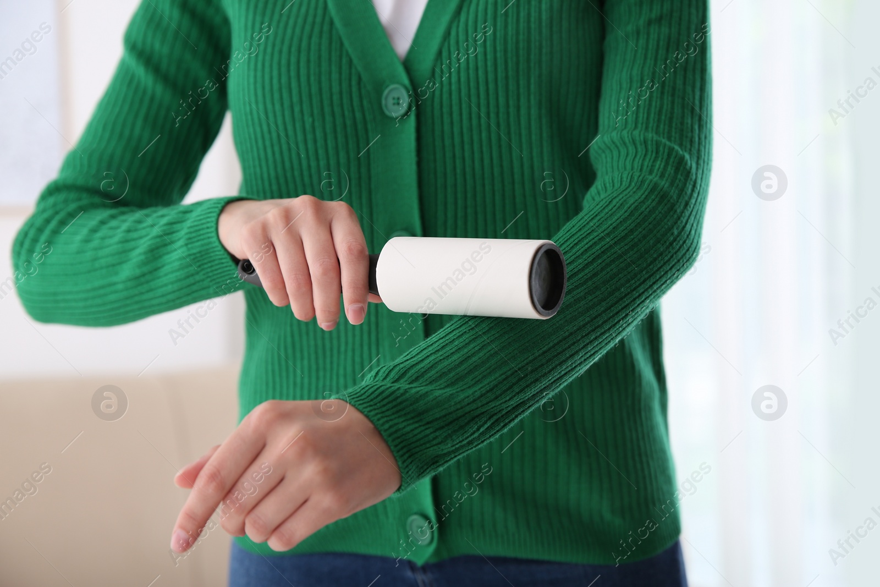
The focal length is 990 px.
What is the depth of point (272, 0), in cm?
76.8
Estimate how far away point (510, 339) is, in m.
0.563
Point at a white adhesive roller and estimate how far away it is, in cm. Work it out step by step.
Position in the image: (463, 276)
Opposite edges: (238, 268), (566, 279)
Apparent span = √((566 − 238)² + (279 − 268)²) = 328 px
Real span ≈ 17.6 cm
Distance from the camera = focal length × real span ÷ apparent span = 990 × 17.6 ÷ 328 = 53.1 cm
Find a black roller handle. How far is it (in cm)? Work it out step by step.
Position in the image: (254, 277)
Opposite edges: (238, 272), (374, 275)
Apparent span = √((374 − 238)² + (275 − 272)²) = 136 px
Real span ≈ 8.8 cm
Distance from the camera = focal length × real span ÷ apparent span = 990 × 8.8 ÷ 136 = 64.1 cm
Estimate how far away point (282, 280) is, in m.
0.589
